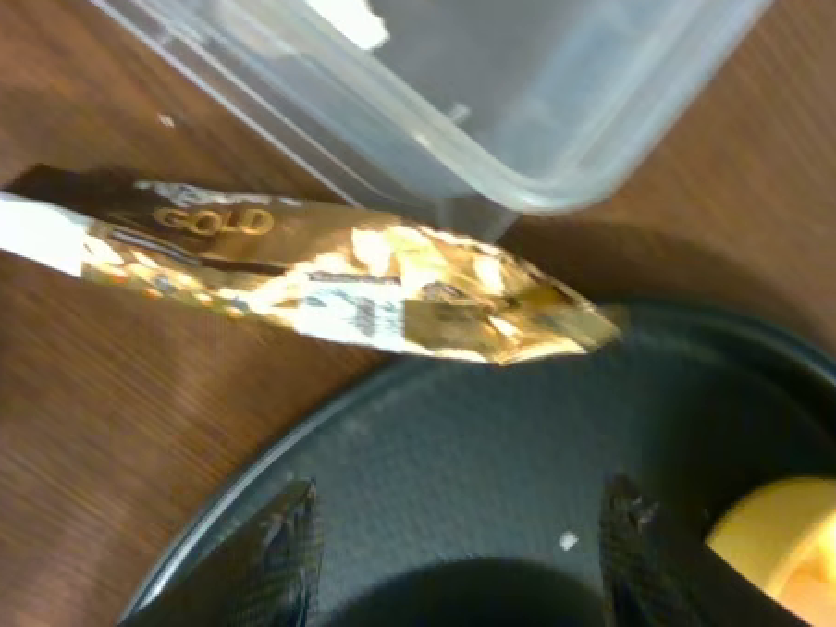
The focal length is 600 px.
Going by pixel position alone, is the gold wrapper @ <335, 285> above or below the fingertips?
above
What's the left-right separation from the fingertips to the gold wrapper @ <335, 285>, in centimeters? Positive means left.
3.4
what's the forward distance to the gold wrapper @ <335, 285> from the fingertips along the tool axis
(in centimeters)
7.5
